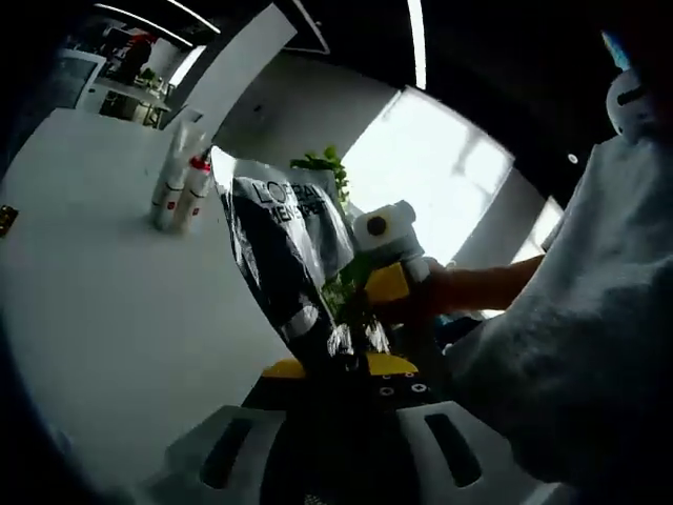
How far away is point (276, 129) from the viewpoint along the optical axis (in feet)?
8.933

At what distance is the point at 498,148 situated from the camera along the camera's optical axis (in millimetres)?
2060

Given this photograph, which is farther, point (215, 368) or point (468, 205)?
point (468, 205)

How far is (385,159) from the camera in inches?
98.42

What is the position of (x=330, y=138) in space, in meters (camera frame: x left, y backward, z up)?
(0.133, -2.597, 1.458)

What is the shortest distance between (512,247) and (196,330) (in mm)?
2963

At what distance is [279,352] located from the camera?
0.275 m

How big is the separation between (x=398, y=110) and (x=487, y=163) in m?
1.311

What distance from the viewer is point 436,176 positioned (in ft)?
7.706

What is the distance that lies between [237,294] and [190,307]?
0.298ft

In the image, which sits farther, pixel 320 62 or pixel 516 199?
pixel 320 62

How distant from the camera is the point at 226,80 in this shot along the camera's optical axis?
1848mm

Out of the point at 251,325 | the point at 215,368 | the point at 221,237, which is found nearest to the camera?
the point at 215,368

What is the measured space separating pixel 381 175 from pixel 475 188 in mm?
1173

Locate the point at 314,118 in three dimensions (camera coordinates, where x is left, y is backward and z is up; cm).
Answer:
(35.2, -260.6, 180.1)

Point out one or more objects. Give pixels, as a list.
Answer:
- black-and-silver pouch [282,263]
- white desk [104,304]

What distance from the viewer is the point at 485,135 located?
209.3 cm

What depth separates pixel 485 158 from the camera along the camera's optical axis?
213.9 centimetres
